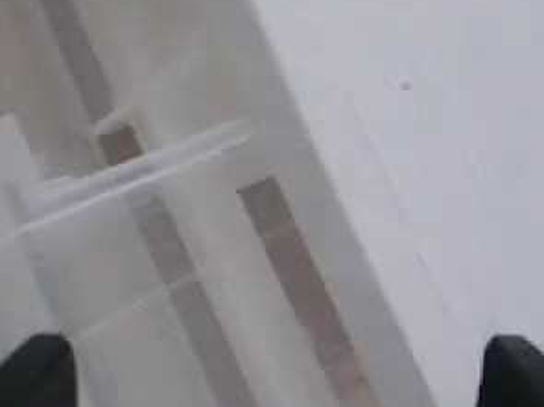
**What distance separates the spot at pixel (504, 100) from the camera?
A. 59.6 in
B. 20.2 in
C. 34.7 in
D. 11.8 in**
D

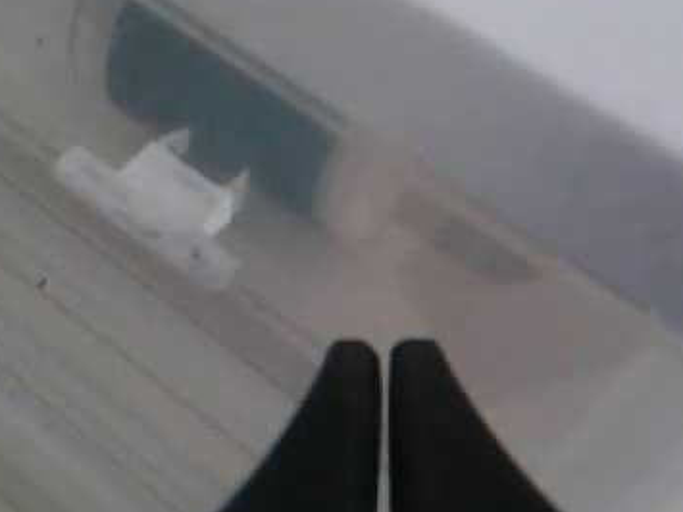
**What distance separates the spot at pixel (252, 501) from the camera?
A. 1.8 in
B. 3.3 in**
B

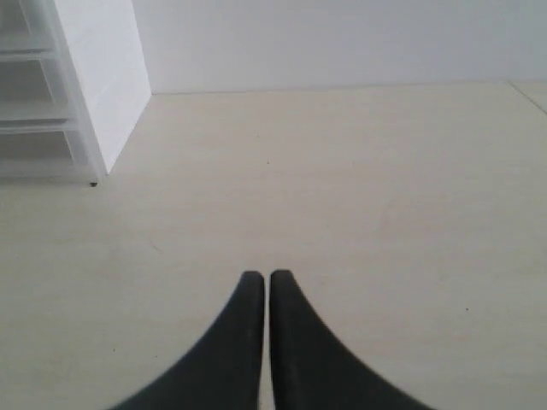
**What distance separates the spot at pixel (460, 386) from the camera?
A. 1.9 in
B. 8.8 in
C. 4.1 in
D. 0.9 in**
B

